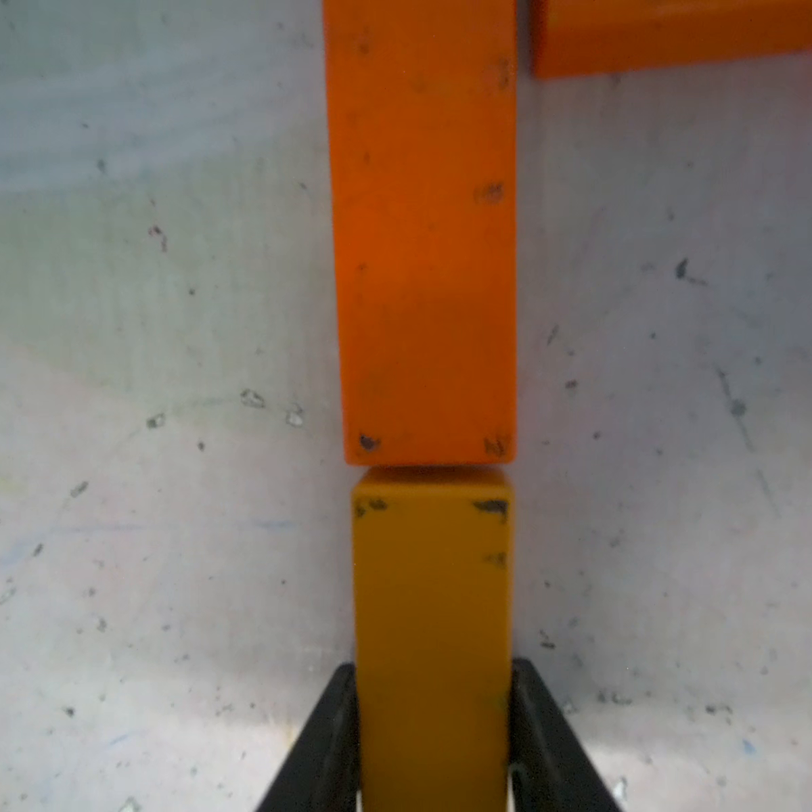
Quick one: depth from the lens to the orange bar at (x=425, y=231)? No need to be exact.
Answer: Around 7 cm.
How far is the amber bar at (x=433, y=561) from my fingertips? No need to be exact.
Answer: Around 3 cm.
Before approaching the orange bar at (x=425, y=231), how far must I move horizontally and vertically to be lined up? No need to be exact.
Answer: Left: 0 cm, up: 8 cm.
